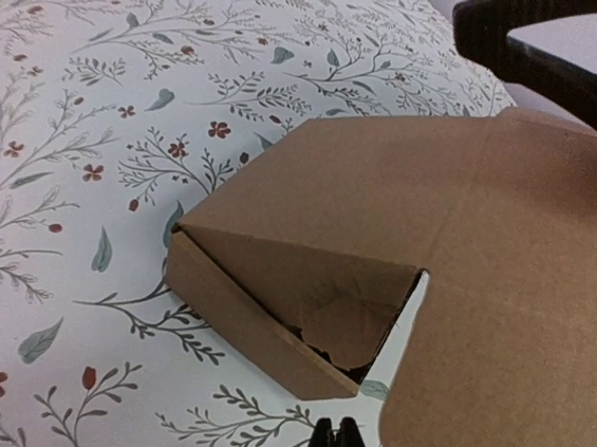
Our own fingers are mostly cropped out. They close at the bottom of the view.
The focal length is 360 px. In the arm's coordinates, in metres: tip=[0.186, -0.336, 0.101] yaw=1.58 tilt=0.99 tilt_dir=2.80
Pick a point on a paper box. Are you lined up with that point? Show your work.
Paper box: at (301, 259)
Going straight down, the gripper lands at: (336, 434)
Gap right in the image ≈ -0.015 m
Gap up in the image ≈ 0.050 m
Image right, in the arm's axes = (cos(yaw), sin(yaw)) = (cos(1.58), sin(1.58)) = (-0.009, 1.000)
Image up, in the arm's axes = (-sin(yaw), cos(yaw)) = (-1.000, -0.009)
Move = gap right × image right + gap up × image up = -0.015 × (-0.009, 1.000) + 0.050 × (-1.000, -0.009) = (-0.050, -0.015) m
Goal = tip + move = (0.186, -0.336) + (-0.050, -0.015) = (0.136, -0.351) m
Distance to move = √((-0.050)² + (-0.015)²) = 0.052 m
Lined up (within 0.02 m)? 0.052 ≥ 0.02, so no
